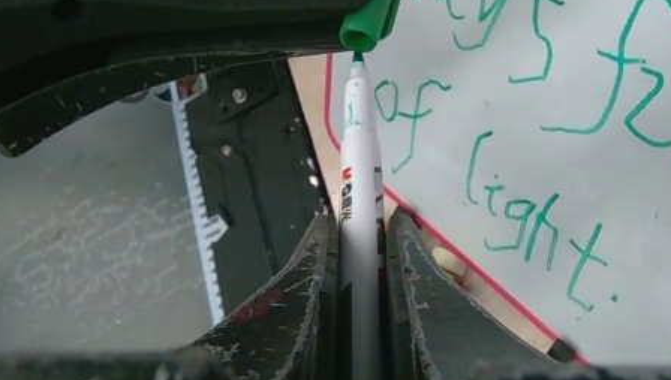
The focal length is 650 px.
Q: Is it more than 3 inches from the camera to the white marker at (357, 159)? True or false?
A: true
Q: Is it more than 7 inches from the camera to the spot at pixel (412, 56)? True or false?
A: true
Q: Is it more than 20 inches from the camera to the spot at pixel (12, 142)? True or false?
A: false
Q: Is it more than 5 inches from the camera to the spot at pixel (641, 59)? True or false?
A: true
